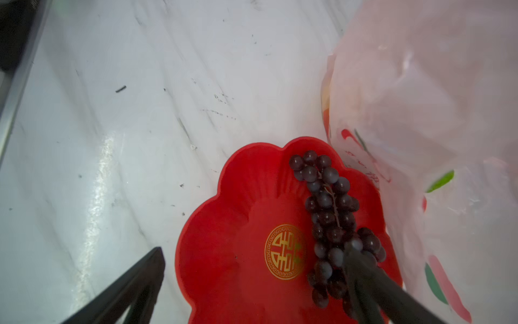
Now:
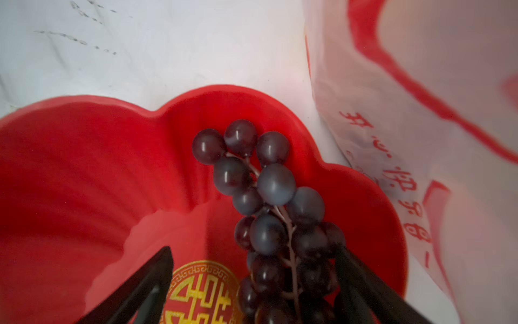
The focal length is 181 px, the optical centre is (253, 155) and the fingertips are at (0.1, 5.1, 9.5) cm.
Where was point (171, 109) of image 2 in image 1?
[288, 147]
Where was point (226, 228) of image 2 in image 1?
[293, 206]
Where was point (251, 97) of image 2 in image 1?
[314, 141]
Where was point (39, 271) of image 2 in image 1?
[222, 224]
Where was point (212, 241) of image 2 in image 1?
[287, 213]
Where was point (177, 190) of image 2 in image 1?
[273, 186]
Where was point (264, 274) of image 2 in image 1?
[326, 216]
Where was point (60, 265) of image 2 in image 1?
[227, 222]
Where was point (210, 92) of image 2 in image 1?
[300, 139]
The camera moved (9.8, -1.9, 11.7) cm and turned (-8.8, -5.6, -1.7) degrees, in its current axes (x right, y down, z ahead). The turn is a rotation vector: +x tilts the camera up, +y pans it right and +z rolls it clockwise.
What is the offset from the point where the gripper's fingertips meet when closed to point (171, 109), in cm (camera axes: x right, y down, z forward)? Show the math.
Same point in image 1: (288, 147)
Lens distortion: small
Corrected for the turn = (288, 147) rotated by (8.8, 5.6, 1.7) degrees = (308, 120)
Shift in x = 308 - 171 = 137 px
Pixels from centre = 308 - 253 = 55 px
Depth = (focal length * move right - pixels from centre * move ahead) / shift = (181 * 9.8 - 55 * 11.7) / 137 = (1773.8 - 643.5) / 137 = 1130.3 / 137 = 8.3 cm
Right of the camera: about -3.7 cm
Down from the camera: about -1.9 cm
Offset = (right, down, depth) - fingertips = (-3.7, -1.9, 8.3) - (0.1, 5.1, 9.5) = (-3.8, -7.0, -1.2) cm
Between the fingers? no
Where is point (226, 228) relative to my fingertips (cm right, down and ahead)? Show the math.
Same point in image 1: (293, 206)
Lens distortion: small
Corrected for the turn = (293, 206) rotated by (8.8, 5.6, 1.7) degrees = (309, 179)
Shift in x = 309 - 226 = 83 px
Pixels from centre = 309 - 253 = 56 px
Depth = (focal length * move right - pixels from centre * move ahead) / shift = (181 * 9.8 - 56 * 11.7) / 83 = (1773.8 - 655.2) / 83 = 1118.6 / 83 = 13.5 cm
Right of the camera: about -2.0 cm
Down from the camera: about 5.1 cm
Offset = (right, down, depth) - fingertips = (-2.0, 5.1, 13.5) - (0.1, 5.1, 9.5) = (-2.1, 0.0, 4.0) cm
Between the fingers? no
